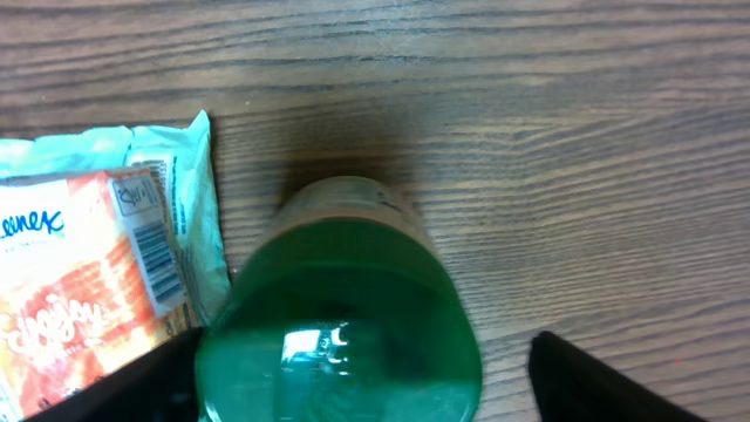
[request] For the gripper to distance itself from the barcode @ x=162, y=279, does it need to move left or right?
(A) left
(B) right
[reply] B
[request] In this photo, which way must the barcode @ x=162, y=279 travel vertically to reach the teal packet @ x=170, y=150: up or down?
(A) up
(B) down
[reply] A
[request] left or right: gripper position relative to the orange package @ x=95, y=304 in the image?
(A) right
(B) left
[reply] A
[request] Moving forward 3 cm, would the gripper's fingertips go farther than the orange package @ x=95, y=304?
(A) No
(B) Yes
[reply] B
[request] Should the gripper move right or left so that it ends up farther from the teal packet @ x=170, y=150?
(A) right
(B) left
[reply] A
